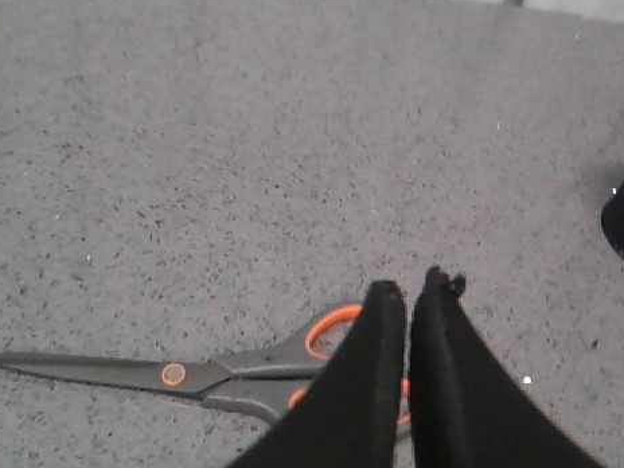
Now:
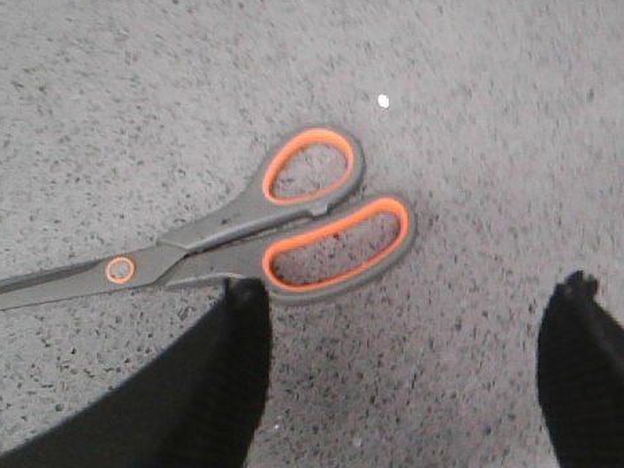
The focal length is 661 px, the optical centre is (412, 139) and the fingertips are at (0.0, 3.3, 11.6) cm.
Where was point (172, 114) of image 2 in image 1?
[249, 267]
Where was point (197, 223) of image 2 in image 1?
[245, 354]
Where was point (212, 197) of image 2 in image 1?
[261, 340]
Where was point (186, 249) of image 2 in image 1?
[230, 373]
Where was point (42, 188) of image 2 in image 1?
[131, 296]
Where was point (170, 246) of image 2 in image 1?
[218, 367]
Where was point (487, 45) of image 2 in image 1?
[512, 279]
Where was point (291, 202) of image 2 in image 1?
[325, 358]
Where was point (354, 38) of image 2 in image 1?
[405, 246]
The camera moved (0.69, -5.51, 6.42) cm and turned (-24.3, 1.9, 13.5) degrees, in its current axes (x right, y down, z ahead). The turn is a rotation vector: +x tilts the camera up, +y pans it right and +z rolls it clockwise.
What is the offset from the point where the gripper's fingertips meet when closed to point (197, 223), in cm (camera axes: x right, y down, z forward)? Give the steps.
Match in image 1: (245, 354)
Lens distortion: small
Without the rotation = (245, 354) rotated by (24.3, -1.9, -13.5) degrees = (251, 103)
Parallax in y = 103 − 223 = -120 px
Pixels from centre = 103 − 139 = -36 px
Depth = (focal length × move down − pixels from centre × move ahead) / parallax = (661 × (-5.51) − (-36) × 6.42) / (-120) = (-3642.11 − (-231.12)) / (-120) = -3410.99 / (-120) = 28.4 cm
Right of the camera = (x − centre x) × depth / focal length = (197 − 412) × 28.4 / 661 = -9.2 cm
Down from the camera = (y − centre y) × depth / focal length = (223 − 139) × 28.4 / 661 = 3.6 cm
Offset = (right, down, depth) − fingertips = (-9.2, 3.6, 28.4) − (0.0, 3.3, 11.6) = (-9.2, 0.3, 16.8) cm
Between the fingers? no
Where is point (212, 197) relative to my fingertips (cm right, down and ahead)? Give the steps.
Match in image 1: (261, 340)
Lens distortion: small
Without the rotation = (261, 340) rotated by (24.3, -1.9, -13.5) degrees = (262, 87)
Parallax in y = 87 − 197 = -110 px
Pixels from centre = 87 − 139 = -52 px
Depth = (focal length × move down − pixels from centre × move ahead) / parallax = (661 × (-5.51) − (-52) × 6.42) / (-110) = (-3642.11 − (-333.84)) / (-110) = -3308.27 / (-110) = 30.1 cm
Right of the camera = (x − centre x) × depth / focal length = (212 − 412) × 30.1 / 661 = -9.1 cm
Down from the camera = (y − centre y) × depth / focal length = (197 − 139) × 30.1 / 661 = 2.6 cm
Offset = (right, down, depth) − fingertips = (-9.1, 2.6, 30.1) − (0.0, 3.3, 11.6) = (-9.1, -0.7, 18.5) cm
Between the fingers? no
